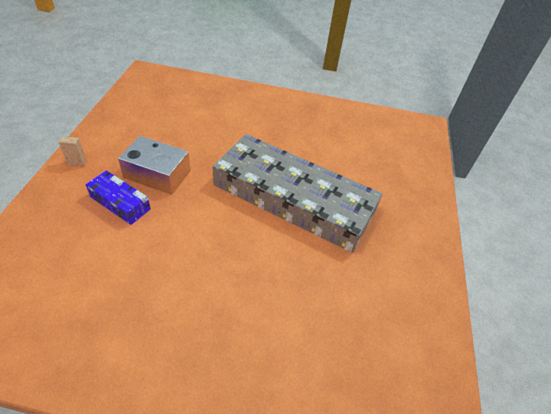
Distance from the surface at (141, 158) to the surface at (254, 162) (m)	0.180
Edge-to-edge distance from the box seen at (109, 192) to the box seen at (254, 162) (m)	0.109
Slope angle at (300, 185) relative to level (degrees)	0
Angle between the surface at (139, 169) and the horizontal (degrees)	89
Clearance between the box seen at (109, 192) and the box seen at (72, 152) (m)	0.062
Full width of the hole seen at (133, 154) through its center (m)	0.021
